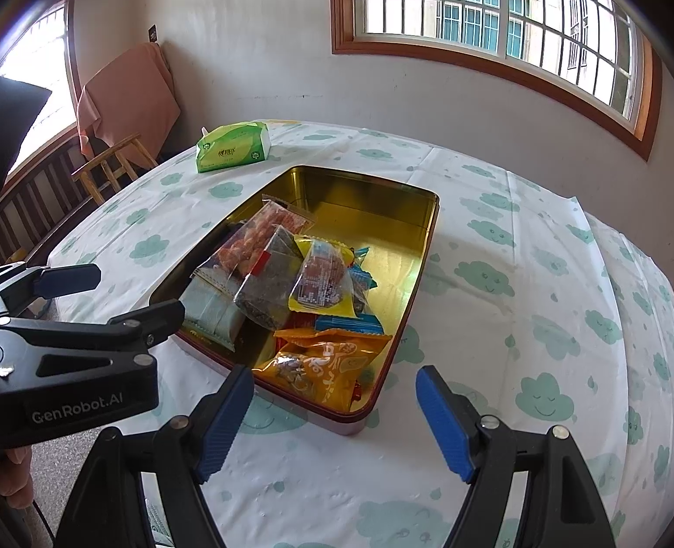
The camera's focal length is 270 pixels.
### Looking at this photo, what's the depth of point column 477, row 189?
37.9 cm

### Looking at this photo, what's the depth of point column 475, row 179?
40.7 cm

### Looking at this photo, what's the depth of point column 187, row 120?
174.2 cm

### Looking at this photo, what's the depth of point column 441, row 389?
8.6 cm

